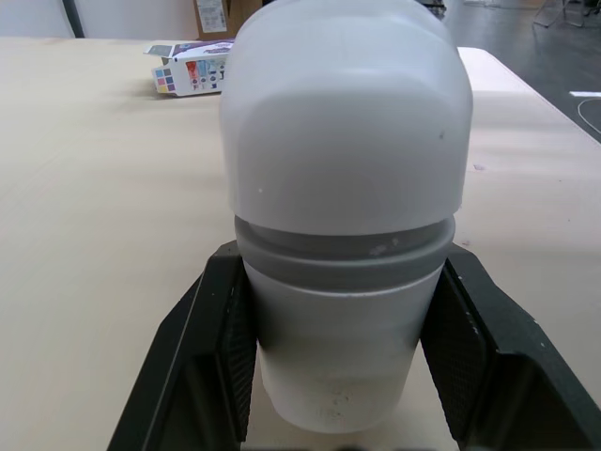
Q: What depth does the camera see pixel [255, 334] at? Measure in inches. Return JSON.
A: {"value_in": 3.4}
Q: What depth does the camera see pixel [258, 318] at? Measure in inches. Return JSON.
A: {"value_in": 3.1}
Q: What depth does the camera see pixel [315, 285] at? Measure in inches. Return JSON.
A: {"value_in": 2.5}
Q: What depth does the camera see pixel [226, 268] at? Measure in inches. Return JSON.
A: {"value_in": 2.9}
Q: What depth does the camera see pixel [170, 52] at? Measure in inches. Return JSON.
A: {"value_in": 13.3}
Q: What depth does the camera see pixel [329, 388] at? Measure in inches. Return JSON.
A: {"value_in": 3.2}
